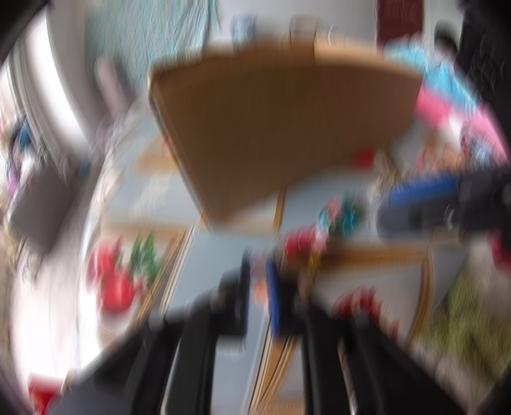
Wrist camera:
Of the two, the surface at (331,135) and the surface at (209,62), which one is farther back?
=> surface at (209,62)
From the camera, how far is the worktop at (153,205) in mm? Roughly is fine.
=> 181
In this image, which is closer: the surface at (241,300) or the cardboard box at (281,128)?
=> surface at (241,300)
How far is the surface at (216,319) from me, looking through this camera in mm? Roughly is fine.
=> 71
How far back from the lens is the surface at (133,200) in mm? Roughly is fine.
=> 188
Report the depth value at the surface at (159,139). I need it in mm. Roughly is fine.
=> 264
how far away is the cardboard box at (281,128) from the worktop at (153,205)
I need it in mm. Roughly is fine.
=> 144
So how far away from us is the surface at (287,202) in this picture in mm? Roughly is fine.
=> 166
